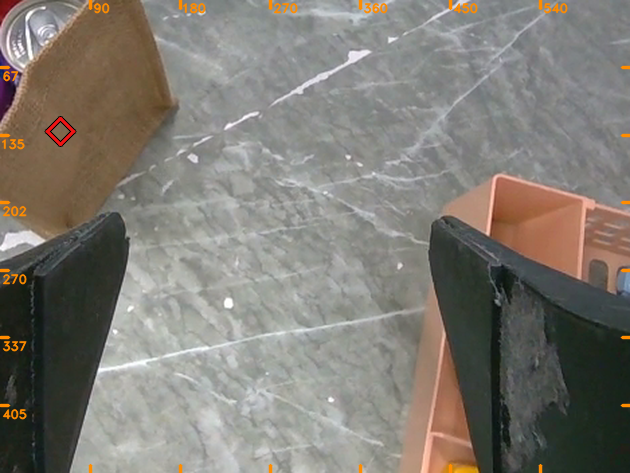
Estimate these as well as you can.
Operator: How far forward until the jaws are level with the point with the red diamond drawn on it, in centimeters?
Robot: 12.4
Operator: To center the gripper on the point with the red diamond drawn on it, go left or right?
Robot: left
